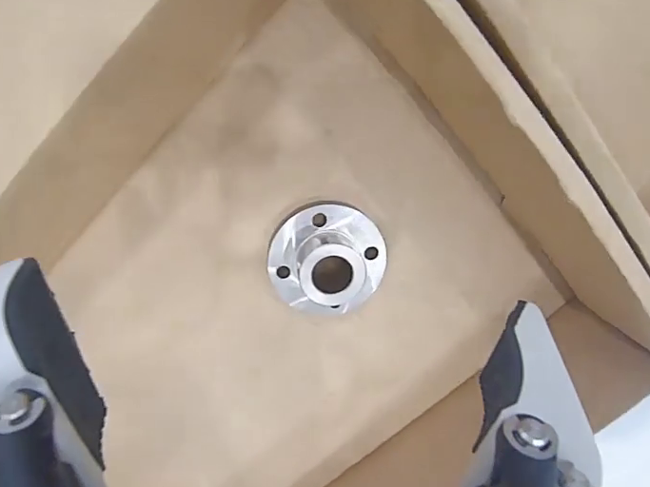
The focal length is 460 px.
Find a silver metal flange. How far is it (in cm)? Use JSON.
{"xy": [327, 253], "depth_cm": 19.6}
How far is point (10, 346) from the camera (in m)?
0.084
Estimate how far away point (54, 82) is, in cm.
13.5
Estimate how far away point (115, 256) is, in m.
0.218
